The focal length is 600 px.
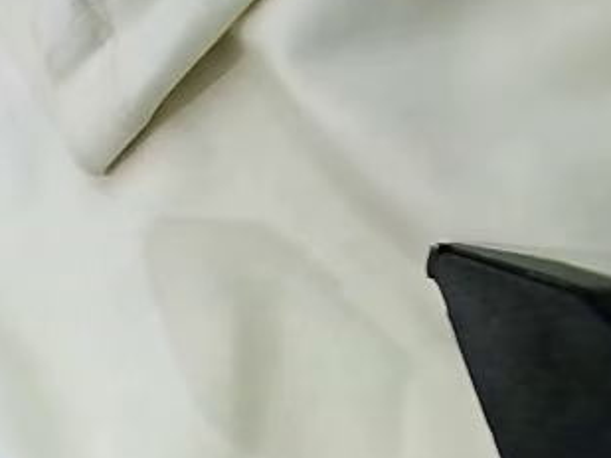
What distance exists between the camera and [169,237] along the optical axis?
0.516 ft

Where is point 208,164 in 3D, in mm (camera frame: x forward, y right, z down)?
(158, -26, -17)

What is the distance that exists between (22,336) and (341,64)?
120mm

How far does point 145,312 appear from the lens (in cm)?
15.5

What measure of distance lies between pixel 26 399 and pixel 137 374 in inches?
1.62

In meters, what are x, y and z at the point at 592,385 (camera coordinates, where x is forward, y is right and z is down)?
(0.068, 0.029, 0.016)

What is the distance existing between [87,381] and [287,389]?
2.39 inches

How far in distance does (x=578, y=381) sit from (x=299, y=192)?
0.281ft

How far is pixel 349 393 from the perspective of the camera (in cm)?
12.9

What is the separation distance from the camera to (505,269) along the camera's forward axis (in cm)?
8.5

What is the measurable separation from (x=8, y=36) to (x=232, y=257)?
132mm

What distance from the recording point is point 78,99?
180mm

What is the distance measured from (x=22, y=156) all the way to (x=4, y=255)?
34mm

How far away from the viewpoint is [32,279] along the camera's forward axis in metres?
0.175

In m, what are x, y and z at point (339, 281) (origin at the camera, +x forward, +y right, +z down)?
(0.138, 0.007, 0.012)

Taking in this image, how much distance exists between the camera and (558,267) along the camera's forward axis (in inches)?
3.41

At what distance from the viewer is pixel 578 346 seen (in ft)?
0.229

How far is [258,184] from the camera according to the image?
5.95 inches
